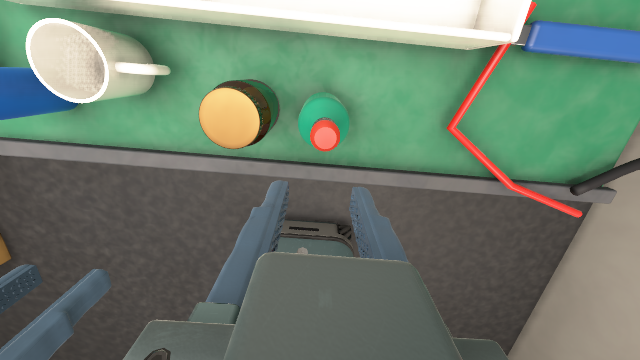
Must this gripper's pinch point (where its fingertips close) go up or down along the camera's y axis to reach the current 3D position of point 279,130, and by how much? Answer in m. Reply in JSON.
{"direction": "up", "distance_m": 0.084}

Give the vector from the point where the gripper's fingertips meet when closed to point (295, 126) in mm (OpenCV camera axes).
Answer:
(-36, -90, 211)

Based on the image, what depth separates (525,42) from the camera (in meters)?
0.32

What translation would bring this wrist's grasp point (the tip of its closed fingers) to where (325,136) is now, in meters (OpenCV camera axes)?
(0.005, -0.049, 0.058)

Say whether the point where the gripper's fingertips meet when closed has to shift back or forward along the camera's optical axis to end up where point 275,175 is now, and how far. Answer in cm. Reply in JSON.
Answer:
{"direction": "forward", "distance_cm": 22.1}

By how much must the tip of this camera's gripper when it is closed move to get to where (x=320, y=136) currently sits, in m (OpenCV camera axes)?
(0.001, -0.049, 0.058)

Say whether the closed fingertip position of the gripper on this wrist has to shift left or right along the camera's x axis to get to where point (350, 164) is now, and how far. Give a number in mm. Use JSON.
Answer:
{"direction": "right", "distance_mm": 48}

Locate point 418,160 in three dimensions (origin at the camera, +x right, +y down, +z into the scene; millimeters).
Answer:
(155, -31, 401)

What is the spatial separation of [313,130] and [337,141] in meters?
0.02

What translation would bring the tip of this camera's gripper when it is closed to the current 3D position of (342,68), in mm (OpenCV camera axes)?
(31, -163, 181)

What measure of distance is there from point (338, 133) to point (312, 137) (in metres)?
0.02

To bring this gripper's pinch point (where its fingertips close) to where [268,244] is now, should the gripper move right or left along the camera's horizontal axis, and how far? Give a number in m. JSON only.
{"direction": "left", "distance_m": 0.021}

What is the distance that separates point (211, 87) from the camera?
35.8 cm

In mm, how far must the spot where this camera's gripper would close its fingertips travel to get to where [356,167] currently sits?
235

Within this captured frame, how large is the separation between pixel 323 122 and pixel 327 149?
2.4 centimetres

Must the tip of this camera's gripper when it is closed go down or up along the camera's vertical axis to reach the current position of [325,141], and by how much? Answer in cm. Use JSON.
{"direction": "up", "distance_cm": 4.5}

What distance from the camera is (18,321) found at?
157.4 cm

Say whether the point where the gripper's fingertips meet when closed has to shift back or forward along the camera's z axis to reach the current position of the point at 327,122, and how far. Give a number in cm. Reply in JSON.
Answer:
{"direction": "forward", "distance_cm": 5.8}

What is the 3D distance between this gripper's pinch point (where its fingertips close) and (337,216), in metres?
1.15

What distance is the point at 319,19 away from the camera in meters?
0.25
